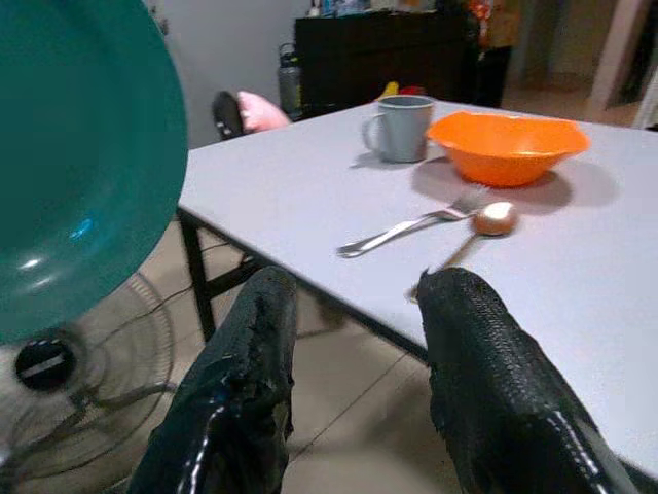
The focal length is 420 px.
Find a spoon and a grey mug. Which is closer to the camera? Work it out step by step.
Spoon: pixel (477, 230), depth ≈ 40.1 cm
Grey mug: pixel (402, 128), depth ≈ 55.5 cm
Comparison: 40.1 < 55.5
Closer: spoon
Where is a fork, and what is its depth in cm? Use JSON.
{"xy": [444, 214], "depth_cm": 43.2}
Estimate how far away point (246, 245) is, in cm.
40.3
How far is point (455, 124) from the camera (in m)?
0.58
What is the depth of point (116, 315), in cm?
80.0
